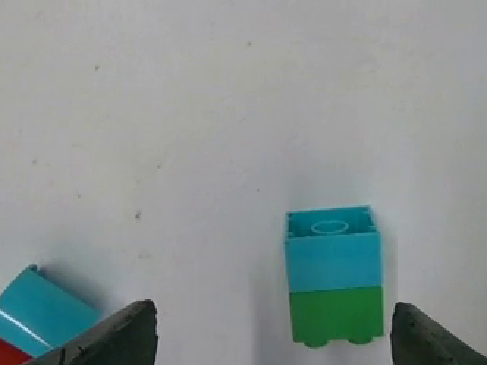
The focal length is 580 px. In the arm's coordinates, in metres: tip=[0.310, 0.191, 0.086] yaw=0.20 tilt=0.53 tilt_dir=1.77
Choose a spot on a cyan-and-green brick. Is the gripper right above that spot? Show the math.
Cyan-and-green brick: pixel (330, 245)
Where the gripper would land: (278, 239)
Error right in the picture ~ 0.018 m
Error up in the picture ~ 0.003 m
Picture right, in the arm's axes = (cos(yaw), sin(yaw)) = (cos(0.20), sin(0.20)) = (0.980, 0.199)
Picture up, in the arm's axes = (-sin(yaw), cos(yaw)) = (-0.199, 0.980)
Move = error right * picture right + error up * picture up = 0.018 * (0.980, 0.199) + 0.003 * (-0.199, 0.980) = (0.017, 0.007) m
Goal = tip + move = (0.310, 0.191) + (0.017, 0.007) = (0.327, 0.198) m
Distance to move = sqrt(0.017**2 + 0.007**2) = 0.018 m
Lined up (within 0.02 m)? 0.018 < 0.02, so yes
